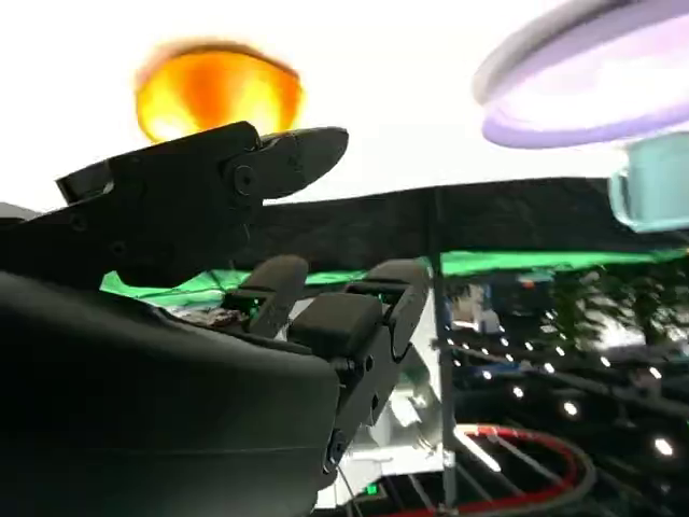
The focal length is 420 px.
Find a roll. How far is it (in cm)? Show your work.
Location: (216, 92)
Endpoints: (133, 97), (301, 83)
Size in the image = sqrt((301 - 133)^2 + (97 - 83)^2) = 169 px
True size: about 10.3 cm
Depth = focal length * true size / size in the image = 420 * 10.3 / 169 = 25.6 cm
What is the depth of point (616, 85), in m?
0.294
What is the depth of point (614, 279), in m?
3.754
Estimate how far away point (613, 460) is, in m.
4.345
